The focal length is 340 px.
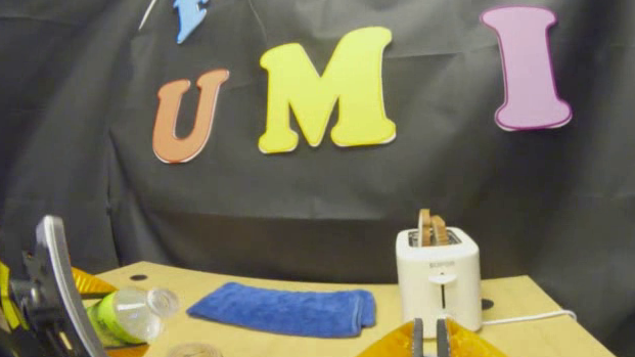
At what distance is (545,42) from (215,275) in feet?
3.212

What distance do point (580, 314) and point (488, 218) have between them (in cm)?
31.1

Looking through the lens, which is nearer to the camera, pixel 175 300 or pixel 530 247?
pixel 530 247

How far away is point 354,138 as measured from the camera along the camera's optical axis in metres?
0.683

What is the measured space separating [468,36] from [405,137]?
0.277 meters

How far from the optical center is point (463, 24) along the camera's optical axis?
1.860 feet

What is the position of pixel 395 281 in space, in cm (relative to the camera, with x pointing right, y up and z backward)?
(15.5, -25.3, -66.0)

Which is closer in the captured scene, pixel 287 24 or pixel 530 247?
pixel 530 247

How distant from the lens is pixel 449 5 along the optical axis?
1.930 feet

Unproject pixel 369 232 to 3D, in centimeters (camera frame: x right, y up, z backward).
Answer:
(10.4, -12.7, -66.5)

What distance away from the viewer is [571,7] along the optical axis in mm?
421

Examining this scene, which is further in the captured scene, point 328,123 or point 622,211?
point 328,123

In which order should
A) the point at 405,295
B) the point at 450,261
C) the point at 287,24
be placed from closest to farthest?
the point at 450,261 < the point at 405,295 < the point at 287,24

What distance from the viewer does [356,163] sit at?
68.0 centimetres

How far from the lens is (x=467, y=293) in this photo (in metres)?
0.386

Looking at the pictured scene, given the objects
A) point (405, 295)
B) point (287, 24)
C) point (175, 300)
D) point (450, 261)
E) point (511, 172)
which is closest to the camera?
point (450, 261)

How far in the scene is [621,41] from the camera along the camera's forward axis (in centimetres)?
36.6

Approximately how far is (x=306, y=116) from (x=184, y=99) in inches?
17.54

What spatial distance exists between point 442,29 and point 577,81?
1.014 ft

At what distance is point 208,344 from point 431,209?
50.3 centimetres

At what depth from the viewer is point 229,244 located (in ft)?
2.651

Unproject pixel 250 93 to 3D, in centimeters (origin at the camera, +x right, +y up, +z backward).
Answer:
(-18.6, 23.9, -81.6)

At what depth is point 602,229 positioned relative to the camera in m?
0.422
